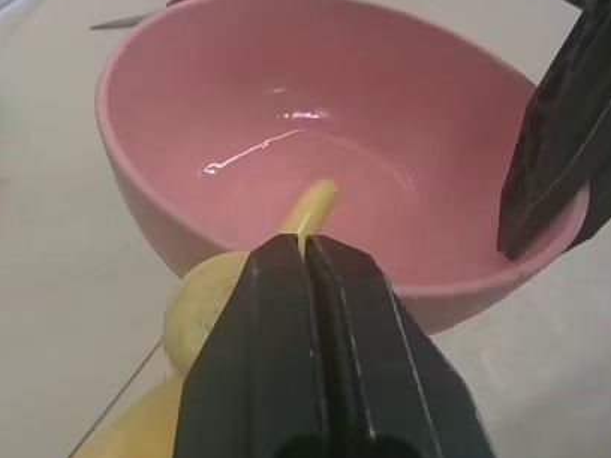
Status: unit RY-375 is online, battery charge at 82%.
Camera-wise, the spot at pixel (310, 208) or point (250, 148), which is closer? the spot at pixel (310, 208)
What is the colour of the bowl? Pink
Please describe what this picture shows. The picture shows a pink bowl on a pale surface, with dark gripper fingers and a yellow object with a narrow tip in front of it.
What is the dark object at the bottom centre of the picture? It appears to be a dark finger of the gripper.
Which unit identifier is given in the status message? The unit identifier given is RY-375.
